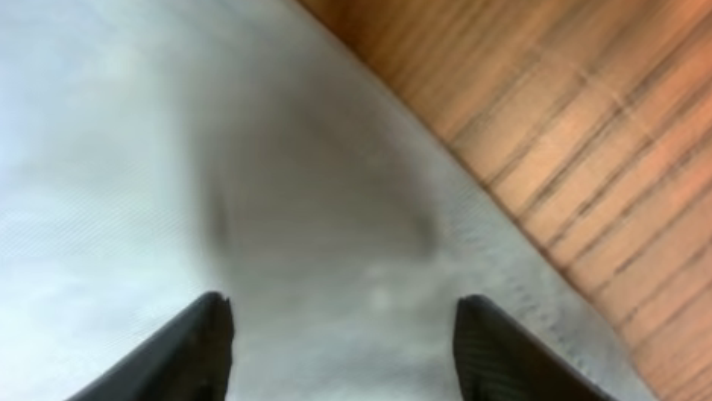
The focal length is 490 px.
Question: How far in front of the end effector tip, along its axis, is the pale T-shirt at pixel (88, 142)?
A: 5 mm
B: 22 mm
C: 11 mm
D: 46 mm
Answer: B

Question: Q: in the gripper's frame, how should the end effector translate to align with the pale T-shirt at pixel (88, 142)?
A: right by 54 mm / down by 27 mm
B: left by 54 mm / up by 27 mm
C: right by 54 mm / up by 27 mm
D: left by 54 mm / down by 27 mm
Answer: B

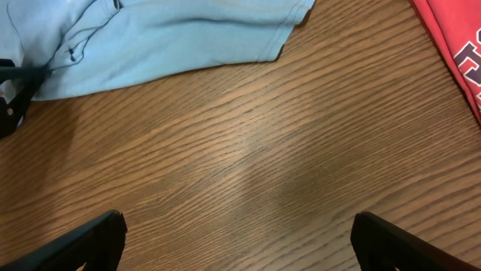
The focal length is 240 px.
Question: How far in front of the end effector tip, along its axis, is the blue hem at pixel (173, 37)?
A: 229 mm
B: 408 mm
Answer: A

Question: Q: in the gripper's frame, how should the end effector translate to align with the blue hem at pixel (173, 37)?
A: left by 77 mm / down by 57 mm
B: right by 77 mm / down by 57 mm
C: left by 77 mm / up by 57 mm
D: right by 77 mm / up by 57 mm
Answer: C

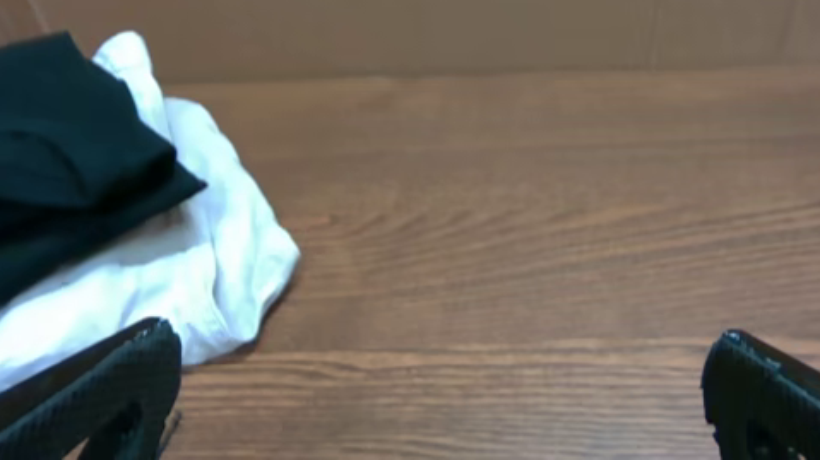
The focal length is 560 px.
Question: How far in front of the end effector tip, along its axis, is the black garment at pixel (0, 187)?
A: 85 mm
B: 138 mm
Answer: B

